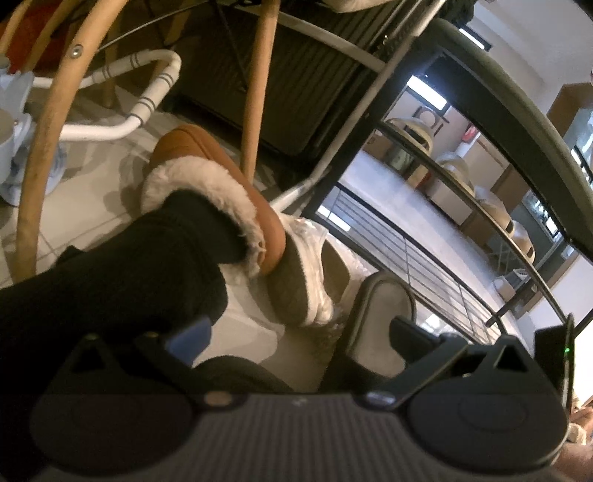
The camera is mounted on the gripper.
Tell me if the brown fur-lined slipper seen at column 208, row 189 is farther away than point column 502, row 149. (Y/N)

N

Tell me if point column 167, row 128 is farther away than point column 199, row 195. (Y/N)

Y

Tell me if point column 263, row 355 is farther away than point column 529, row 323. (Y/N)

N

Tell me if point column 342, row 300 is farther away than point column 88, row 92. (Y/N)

N

